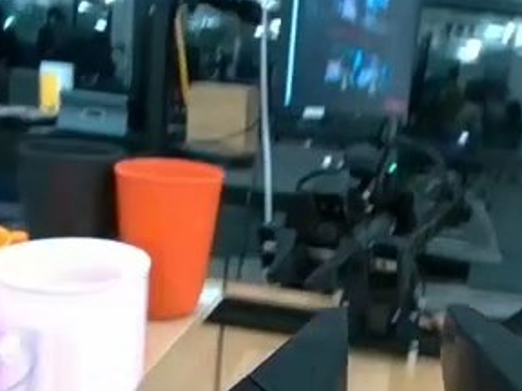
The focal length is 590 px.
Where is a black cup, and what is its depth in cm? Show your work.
Position in the image: (67, 165)
Opposite edges: (19, 185), (112, 193)
Span in the image = sqrt((112 - 19)^2 + (193 - 185)^2) = 93 px
Actual span: about 7.1 cm
Depth = focal length * actual span / span in the image = 590 * 7.1 / 93 = 45.0 cm
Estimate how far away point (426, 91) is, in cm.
363.1
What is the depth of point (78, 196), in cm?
45.9
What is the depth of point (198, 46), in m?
1.858
